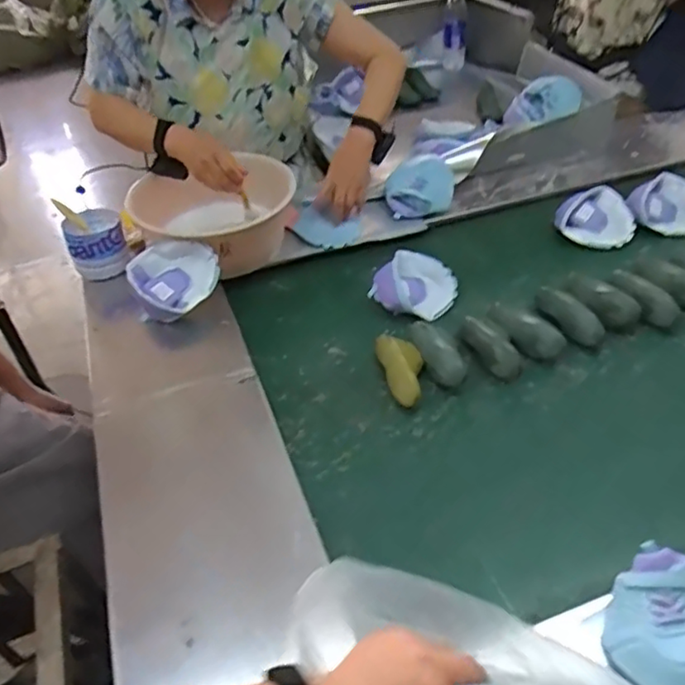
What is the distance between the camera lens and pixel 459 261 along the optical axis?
120.4cm

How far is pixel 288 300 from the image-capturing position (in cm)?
115.5

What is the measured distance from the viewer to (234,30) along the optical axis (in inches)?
45.11

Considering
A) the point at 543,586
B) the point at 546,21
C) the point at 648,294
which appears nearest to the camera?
the point at 543,586

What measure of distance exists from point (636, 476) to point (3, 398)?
0.979 metres

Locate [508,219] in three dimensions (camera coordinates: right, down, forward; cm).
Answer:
(33.9, -25.1, 128.7)

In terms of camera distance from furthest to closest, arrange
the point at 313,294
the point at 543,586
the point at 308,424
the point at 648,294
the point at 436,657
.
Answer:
the point at 313,294, the point at 648,294, the point at 308,424, the point at 543,586, the point at 436,657

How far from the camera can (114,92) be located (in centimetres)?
118.2

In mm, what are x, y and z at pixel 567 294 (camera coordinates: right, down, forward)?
(381, -82, 1064)

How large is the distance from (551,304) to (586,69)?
33.55 inches

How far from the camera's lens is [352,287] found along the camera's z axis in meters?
1.160

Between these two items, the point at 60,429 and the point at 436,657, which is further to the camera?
the point at 60,429

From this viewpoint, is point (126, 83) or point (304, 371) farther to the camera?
point (126, 83)

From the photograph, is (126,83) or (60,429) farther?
(126,83)

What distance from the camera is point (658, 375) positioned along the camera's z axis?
3.111 ft

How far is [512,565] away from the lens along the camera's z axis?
2.369 ft

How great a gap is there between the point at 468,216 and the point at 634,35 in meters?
0.681

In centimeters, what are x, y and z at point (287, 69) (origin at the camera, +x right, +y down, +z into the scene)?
(-10.8, -53.5, 123.5)

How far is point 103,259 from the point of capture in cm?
117.1

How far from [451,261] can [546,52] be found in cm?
79.6

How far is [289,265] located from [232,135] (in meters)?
0.294

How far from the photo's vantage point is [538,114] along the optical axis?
1.448m

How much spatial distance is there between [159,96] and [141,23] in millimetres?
130
